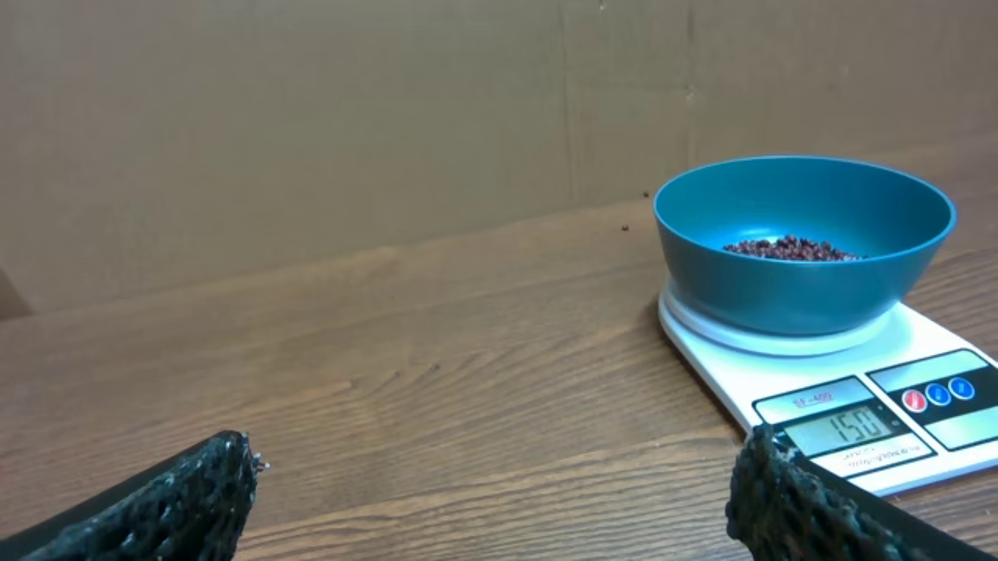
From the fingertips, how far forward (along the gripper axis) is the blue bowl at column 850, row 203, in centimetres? 28.3 centimetres
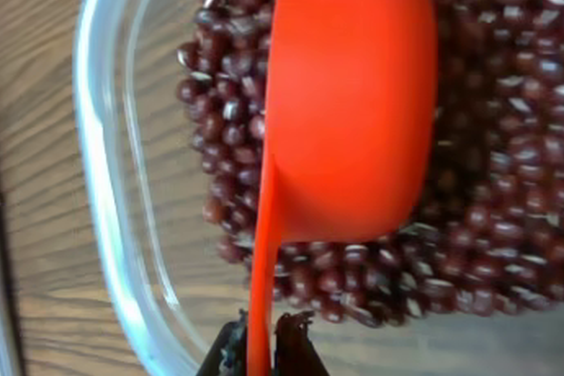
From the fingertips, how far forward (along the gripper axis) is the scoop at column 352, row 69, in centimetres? 1.9 centimetres
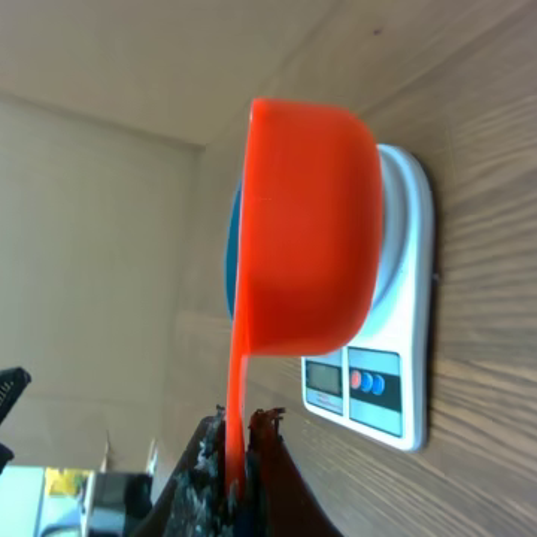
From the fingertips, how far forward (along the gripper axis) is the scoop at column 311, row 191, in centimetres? 2.0 centimetres
